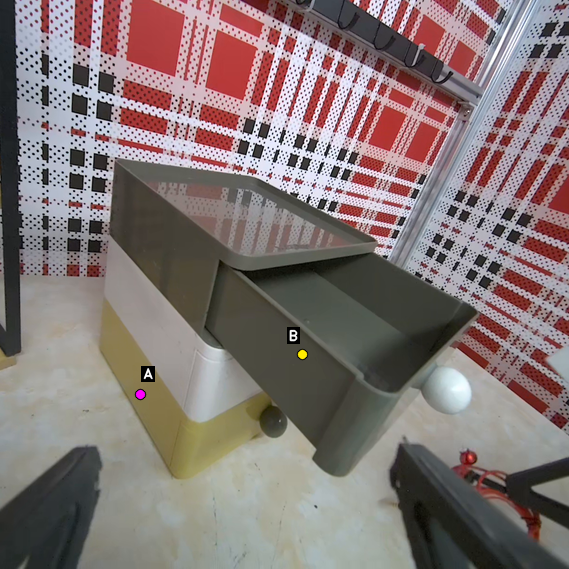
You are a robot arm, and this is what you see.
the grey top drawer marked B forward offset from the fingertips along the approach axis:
7.6 cm
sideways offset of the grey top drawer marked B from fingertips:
right 3.1 cm
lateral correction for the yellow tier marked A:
left
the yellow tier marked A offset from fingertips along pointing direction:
17.7 cm
